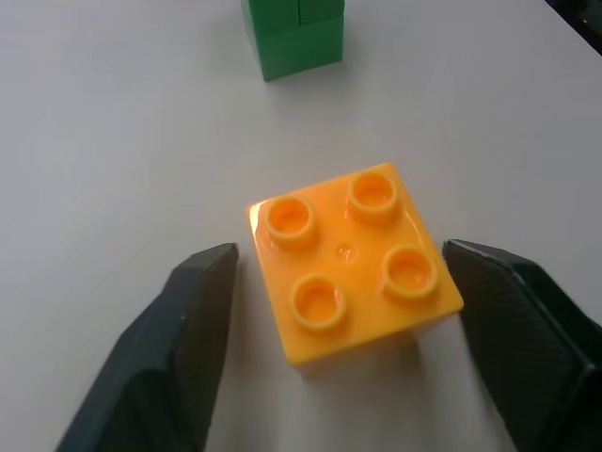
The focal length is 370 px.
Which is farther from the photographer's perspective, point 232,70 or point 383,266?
point 232,70

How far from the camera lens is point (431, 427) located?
0.271ft

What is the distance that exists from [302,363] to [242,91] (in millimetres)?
97

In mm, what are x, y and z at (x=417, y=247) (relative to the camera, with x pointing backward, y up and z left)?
(-72, -4, -22)

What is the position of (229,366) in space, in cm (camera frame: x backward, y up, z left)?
(-9.1, -3.4, 1.7)

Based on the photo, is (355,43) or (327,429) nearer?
(327,429)

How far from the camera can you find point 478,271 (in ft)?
0.272

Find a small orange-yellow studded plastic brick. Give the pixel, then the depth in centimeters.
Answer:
(353, 265), 7.6 centimeters

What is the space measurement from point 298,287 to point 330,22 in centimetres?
9.1

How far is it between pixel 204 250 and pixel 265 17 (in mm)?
73

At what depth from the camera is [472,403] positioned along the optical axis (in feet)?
0.274

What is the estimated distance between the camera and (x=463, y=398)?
84 mm

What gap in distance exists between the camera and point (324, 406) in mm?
86

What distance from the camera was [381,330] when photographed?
2.82 inches

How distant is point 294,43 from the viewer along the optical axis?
4.82 inches

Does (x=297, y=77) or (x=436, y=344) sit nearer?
(x=436, y=344)

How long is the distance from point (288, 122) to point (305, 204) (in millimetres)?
55

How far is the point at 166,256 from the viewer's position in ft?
0.341
